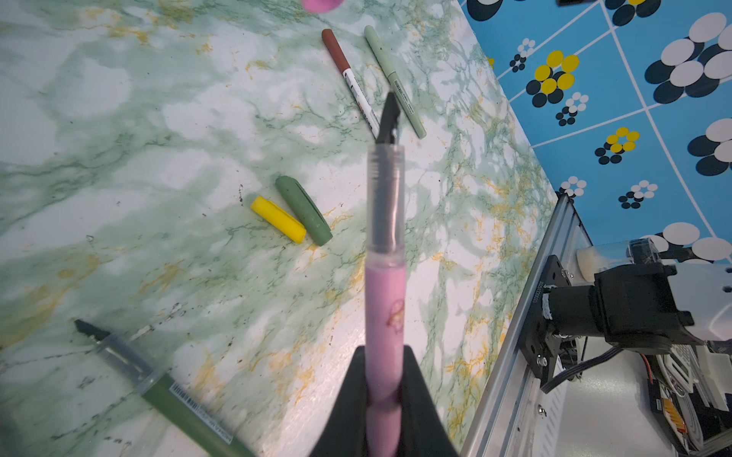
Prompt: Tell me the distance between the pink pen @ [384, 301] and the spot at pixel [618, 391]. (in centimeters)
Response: 64.9

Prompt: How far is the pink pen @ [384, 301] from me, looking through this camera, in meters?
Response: 0.068

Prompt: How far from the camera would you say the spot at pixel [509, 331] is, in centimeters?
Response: 32.9

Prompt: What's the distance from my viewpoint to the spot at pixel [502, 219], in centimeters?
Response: 38.9

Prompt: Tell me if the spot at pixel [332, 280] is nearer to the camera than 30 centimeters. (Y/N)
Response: Y.

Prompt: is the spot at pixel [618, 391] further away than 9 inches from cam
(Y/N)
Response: Y.

